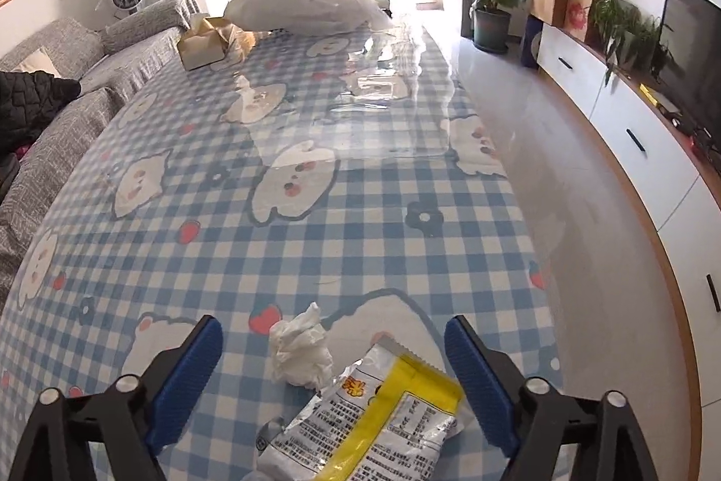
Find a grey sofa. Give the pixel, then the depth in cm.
[83, 125], 77 cm
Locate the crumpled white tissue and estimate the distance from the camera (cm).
[300, 349], 16 cm
